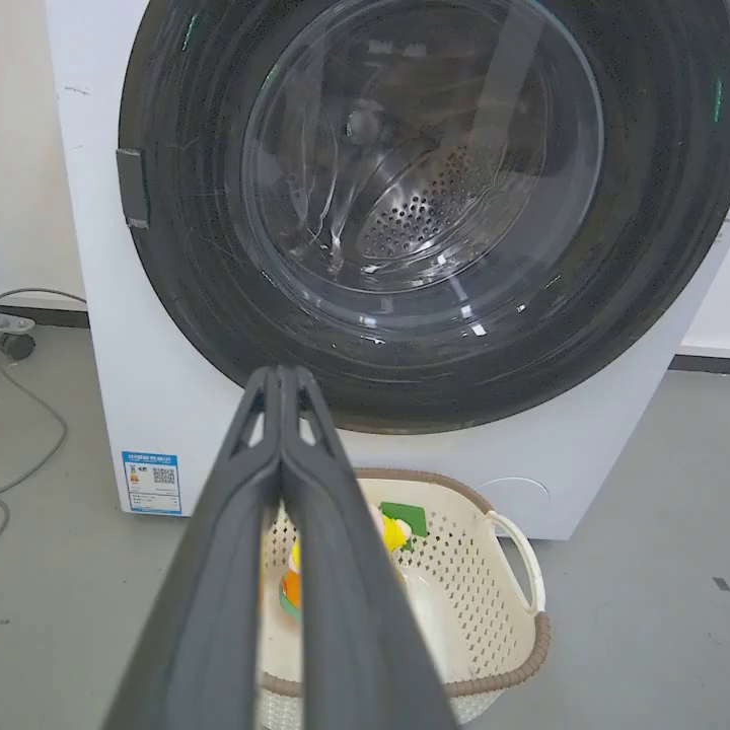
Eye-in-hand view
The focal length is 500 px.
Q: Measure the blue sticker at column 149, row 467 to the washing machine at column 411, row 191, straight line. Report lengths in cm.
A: Approx. 44.8 centimetres
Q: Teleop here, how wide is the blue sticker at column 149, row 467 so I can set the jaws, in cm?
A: Approx. 7.0 centimetres
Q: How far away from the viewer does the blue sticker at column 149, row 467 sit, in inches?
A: Approx. 24.7 inches
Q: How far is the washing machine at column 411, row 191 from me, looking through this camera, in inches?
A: Approx. 19.2 inches
